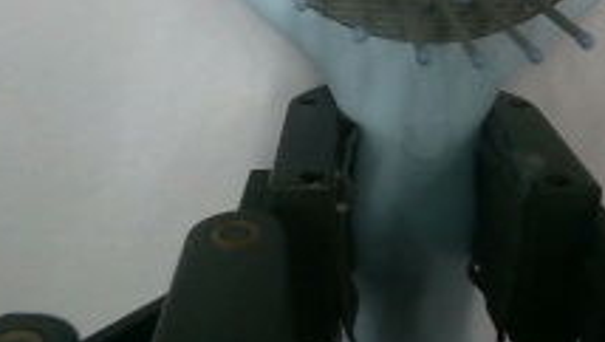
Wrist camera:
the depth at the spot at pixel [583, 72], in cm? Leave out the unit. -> 10.8
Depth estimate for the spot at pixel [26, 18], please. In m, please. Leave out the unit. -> 0.100
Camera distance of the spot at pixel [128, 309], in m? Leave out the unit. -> 0.118
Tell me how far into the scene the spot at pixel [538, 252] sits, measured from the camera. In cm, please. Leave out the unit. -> 7.0
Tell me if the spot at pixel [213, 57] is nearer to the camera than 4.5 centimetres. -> no
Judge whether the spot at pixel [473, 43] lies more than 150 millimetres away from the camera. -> no
